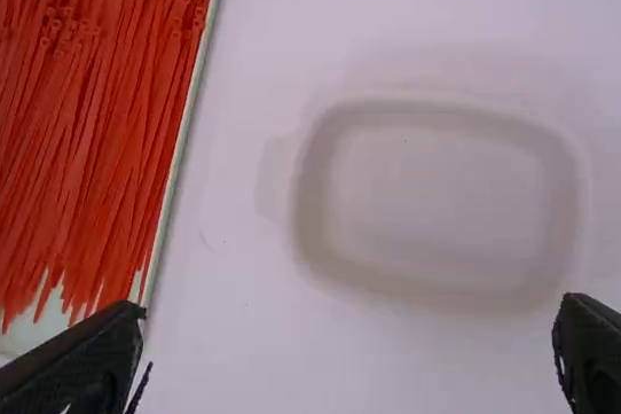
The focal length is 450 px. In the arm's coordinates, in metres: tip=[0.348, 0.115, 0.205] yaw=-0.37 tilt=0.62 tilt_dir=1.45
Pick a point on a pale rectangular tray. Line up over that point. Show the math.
Pale rectangular tray: at (14, 336)
Spot straight below the gripper: (409, 251)
Gap right in the image ≈ -0.333 m
Gap up in the image ≈ -0.071 m
Image right, in the arm's axes = (cos(yaw), sin(yaw)) = (cos(-0.37), sin(-0.37)) = (0.932, -0.362)
Image up, in the arm's axes = (-sin(yaw), cos(yaw)) = (0.362, 0.932)
Move = gap right · image right + gap up · image up = -0.333 · (0.932, -0.362) + (-0.071) · (0.362, 0.932) = (-0.336, 0.054) m
New position = tip + move = (0.348, 0.115) + (-0.336, 0.054) = (0.012, 0.169) m
Length of the move = √((-0.336)² + 0.054²) = 0.340 m
Lined up before moving (within 0.02 m)? 0.340 ≥ 0.02, so no
